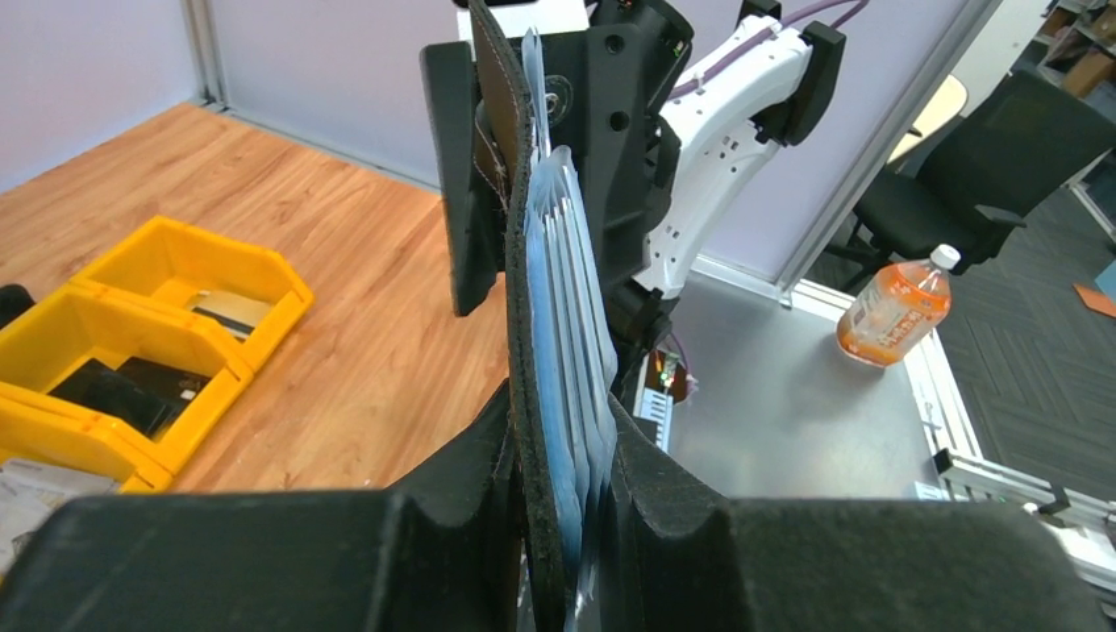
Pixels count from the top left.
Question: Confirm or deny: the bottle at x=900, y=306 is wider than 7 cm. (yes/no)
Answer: Yes

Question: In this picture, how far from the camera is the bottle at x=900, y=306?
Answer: Somewhere near 79.2 cm.

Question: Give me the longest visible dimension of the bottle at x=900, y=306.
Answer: close to 20.4 cm

